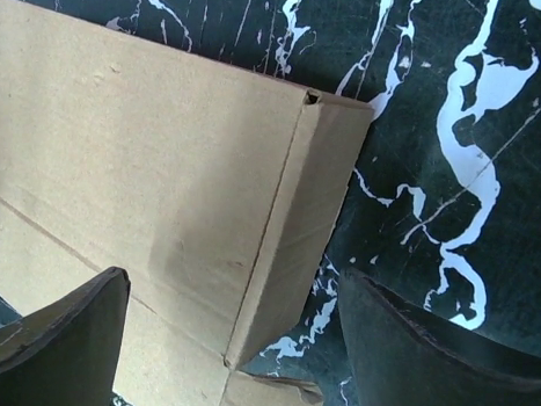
Q: Report the depth value at the point at (20,110).
A: 191 millimeters
Q: So how far away from us is the point at (436,111) in this picture?
A: 158 millimeters
Q: distance from the point at (467,33) to the point at (402,282)?
A: 87 millimeters
